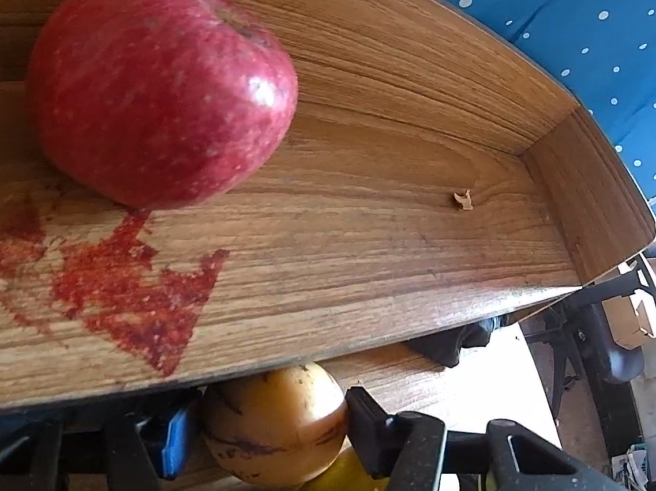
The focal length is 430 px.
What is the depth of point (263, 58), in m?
0.09
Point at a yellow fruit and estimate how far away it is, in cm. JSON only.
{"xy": [277, 426], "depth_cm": 11.6}
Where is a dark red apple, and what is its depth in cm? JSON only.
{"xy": [159, 90], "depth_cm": 7.4}
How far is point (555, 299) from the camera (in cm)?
22.7
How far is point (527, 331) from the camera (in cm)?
144.5
